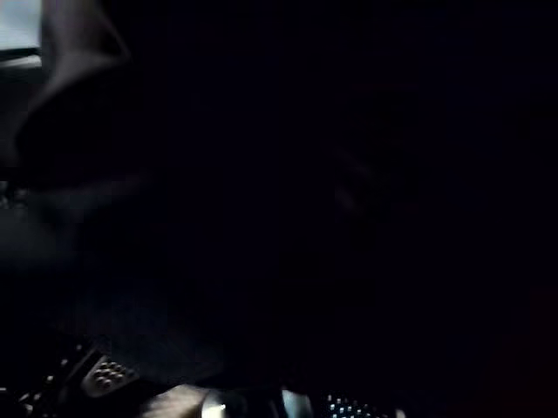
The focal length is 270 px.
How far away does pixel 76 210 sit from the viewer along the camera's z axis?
0.207ft

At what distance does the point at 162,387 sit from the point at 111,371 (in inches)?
0.71

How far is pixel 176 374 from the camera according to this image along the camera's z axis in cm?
6.5

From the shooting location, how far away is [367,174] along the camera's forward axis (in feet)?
0.227

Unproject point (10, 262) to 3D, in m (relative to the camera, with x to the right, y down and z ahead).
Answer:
(-0.064, 0.009, 0.063)

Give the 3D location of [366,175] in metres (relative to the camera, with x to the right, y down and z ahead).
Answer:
(0.021, -0.013, 0.069)

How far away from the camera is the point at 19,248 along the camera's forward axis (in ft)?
0.206

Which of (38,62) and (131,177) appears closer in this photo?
(131,177)

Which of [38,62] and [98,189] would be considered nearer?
[98,189]

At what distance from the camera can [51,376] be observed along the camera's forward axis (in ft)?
0.284

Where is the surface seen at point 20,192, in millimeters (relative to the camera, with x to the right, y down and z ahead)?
(-63, -8, 64)

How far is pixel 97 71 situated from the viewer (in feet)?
0.206

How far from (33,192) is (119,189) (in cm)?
2.0

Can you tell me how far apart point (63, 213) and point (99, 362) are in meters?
0.059

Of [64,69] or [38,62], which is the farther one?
[38,62]

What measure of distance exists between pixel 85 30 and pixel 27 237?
0.161 ft

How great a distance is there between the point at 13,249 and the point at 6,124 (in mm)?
31

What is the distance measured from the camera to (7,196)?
6.4cm

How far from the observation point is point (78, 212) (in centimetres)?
6.3

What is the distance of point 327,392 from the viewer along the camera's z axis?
0.206 feet
